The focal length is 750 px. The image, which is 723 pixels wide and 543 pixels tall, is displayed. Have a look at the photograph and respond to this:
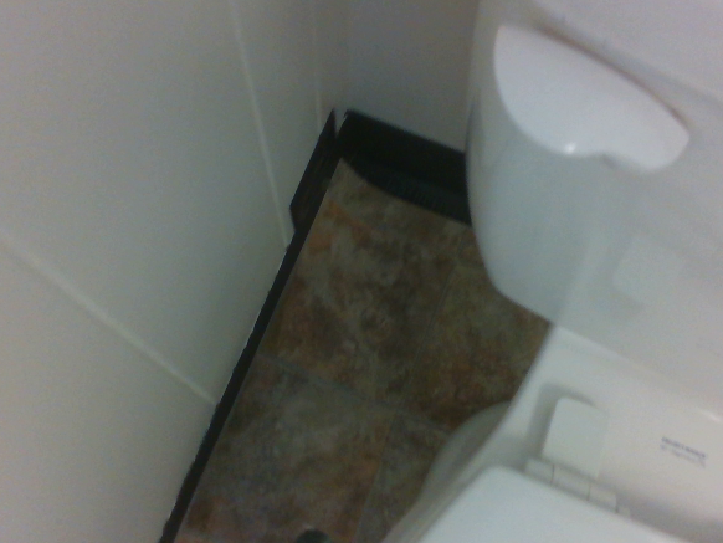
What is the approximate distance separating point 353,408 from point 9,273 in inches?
22.24

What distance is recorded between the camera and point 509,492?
1.366ft

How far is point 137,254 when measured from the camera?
479 mm

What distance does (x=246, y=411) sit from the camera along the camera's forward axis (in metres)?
0.865

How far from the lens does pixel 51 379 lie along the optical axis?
1.392 ft

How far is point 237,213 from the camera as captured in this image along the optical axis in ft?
2.110

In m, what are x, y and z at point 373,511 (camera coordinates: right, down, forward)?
(0.013, 0.267, 0.834)

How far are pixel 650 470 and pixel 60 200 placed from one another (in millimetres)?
373

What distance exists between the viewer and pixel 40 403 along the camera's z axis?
0.421m

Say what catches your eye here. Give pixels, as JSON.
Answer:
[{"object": "dark baseboard", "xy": [247, 357]}, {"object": "blurred pale paddle", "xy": [589, 101]}]

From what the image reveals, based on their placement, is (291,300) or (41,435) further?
(291,300)

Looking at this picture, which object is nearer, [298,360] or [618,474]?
[618,474]

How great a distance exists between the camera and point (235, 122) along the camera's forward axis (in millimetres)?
567

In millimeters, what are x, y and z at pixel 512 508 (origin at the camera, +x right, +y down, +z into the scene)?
(82, 130, 411)

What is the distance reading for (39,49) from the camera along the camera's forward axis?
0.321 meters

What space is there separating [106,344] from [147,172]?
11.4cm

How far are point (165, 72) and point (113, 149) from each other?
0.061 metres

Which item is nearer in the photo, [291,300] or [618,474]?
[618,474]
